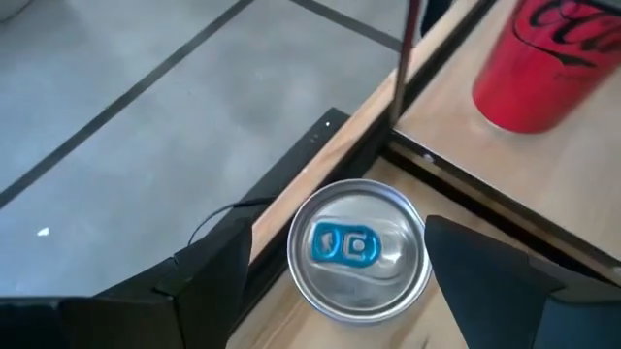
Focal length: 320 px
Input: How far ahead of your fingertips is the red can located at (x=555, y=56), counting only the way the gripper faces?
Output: 3.3 in
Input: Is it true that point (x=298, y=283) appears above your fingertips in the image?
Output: no
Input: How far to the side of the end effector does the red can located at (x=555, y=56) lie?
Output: right 4.7 in
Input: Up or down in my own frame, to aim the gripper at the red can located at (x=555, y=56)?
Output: up
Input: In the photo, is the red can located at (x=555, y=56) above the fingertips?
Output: yes
